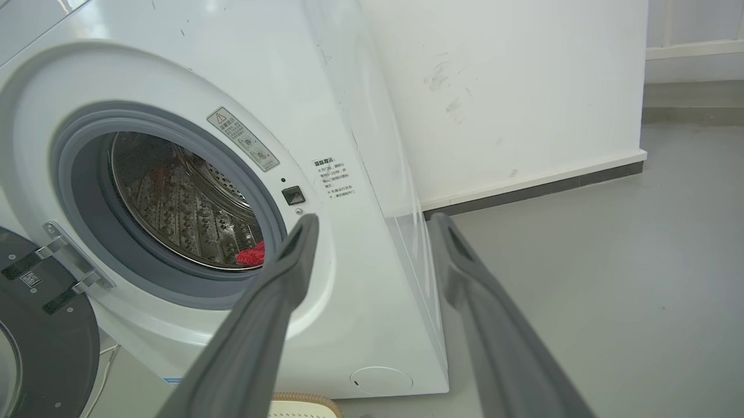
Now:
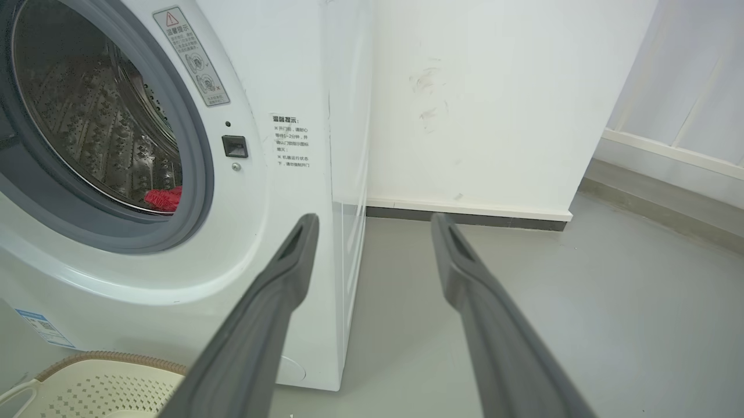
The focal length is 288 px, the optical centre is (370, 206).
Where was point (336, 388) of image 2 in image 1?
[446, 389]
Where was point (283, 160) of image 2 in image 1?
[333, 194]
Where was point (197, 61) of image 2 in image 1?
[248, 141]
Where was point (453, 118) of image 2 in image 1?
[479, 100]
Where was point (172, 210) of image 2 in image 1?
[260, 263]
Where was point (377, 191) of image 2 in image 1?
[429, 193]
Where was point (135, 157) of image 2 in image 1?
[219, 229]
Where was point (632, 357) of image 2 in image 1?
out of view
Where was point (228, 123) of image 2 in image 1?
[283, 179]
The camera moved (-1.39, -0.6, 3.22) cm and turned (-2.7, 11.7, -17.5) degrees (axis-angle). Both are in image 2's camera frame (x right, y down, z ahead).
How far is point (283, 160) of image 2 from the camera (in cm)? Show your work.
Match in image 1: (333, 194)
Lens distortion: small
With the camera's turn undone = (333, 194) rotated by (2.7, -11.7, 17.5) degrees = (279, 159)
Shift in x = 279 - 283 = -4 px, too small to triangulate
Depth ≈ 27.2 cm
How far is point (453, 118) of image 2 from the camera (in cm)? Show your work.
Match in image 1: (479, 100)
Lens distortion: small
With the camera's turn undone = (479, 100) rotated by (2.7, -11.7, 17.5) degrees = (445, 119)
Shift in x = 445 - 453 = -8 px, too small to triangulate
Depth ≈ 82.0 cm
